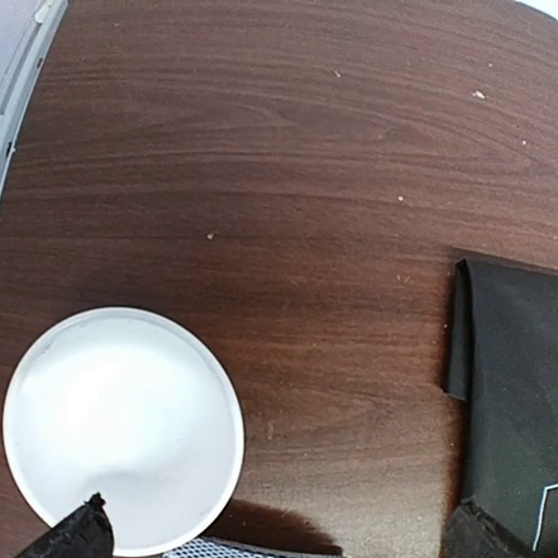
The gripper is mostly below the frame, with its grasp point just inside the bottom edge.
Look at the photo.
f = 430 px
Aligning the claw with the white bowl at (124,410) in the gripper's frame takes 8.6 centimetres left and 5.4 centimetres down.
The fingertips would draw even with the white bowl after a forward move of 11.5 centimetres.
